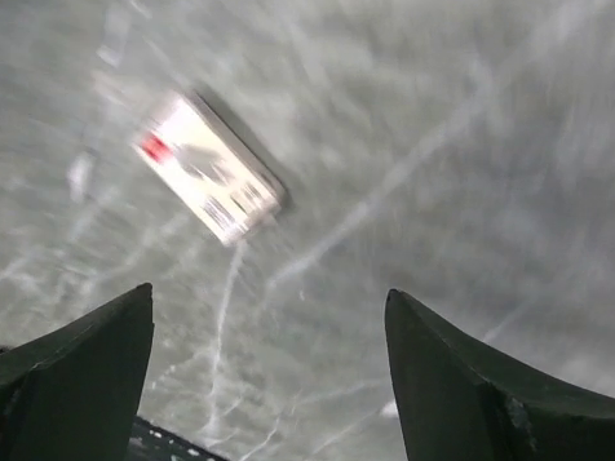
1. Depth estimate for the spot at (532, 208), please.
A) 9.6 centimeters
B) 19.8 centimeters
B
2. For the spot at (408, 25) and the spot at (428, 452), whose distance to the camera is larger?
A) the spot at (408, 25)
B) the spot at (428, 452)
A
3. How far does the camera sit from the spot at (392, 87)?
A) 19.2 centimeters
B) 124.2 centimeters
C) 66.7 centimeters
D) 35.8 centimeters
A
